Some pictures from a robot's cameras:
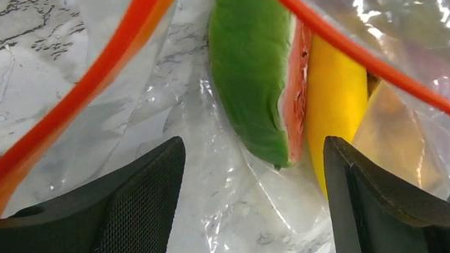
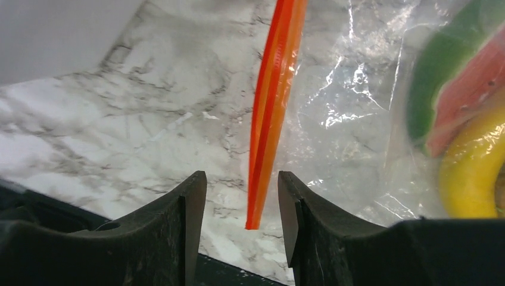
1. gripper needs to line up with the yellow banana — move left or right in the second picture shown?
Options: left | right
right
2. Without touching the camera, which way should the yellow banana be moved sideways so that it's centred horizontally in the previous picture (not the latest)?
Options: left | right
left
